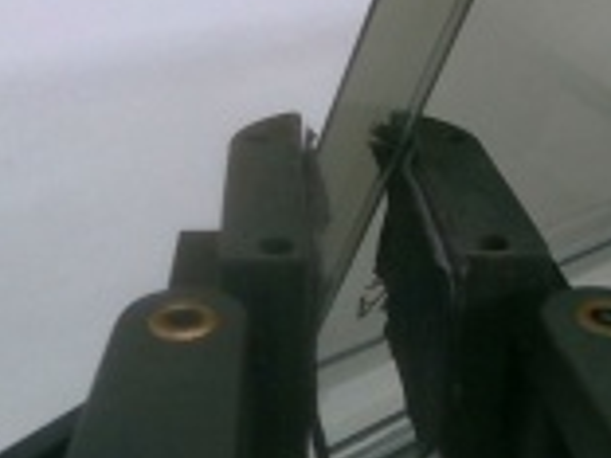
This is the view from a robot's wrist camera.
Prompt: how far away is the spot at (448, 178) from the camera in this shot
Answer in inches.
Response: 3.5 inches

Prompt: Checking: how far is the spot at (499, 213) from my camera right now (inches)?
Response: 3.3 inches

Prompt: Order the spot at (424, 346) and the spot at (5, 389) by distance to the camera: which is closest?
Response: the spot at (424, 346)

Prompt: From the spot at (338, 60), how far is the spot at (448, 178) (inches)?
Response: 8.8 inches

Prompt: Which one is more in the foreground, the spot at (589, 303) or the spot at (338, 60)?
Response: the spot at (589, 303)

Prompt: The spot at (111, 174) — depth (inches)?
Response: 9.0 inches

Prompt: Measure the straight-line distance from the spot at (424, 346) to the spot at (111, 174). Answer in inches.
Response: 6.4 inches

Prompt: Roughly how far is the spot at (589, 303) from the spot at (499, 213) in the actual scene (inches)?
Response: 0.5 inches

